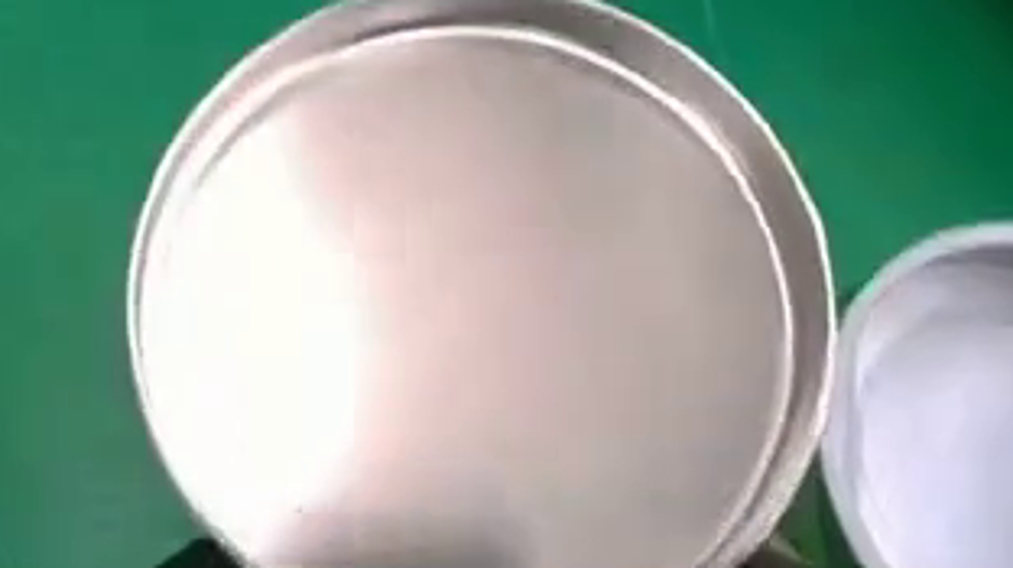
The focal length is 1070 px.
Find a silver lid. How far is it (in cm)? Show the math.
Pixel: (459, 296)
Edge pixels: (131, 319), (790, 319)
Size in the image = 790 - 131 = 659 px
True size: about 6.4 cm
Depth = focal length * true size / size in the image = 1070 * 6.4 / 659 = 10.4 cm
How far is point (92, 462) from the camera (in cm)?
19.3
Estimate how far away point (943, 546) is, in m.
0.149
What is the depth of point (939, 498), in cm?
15.1
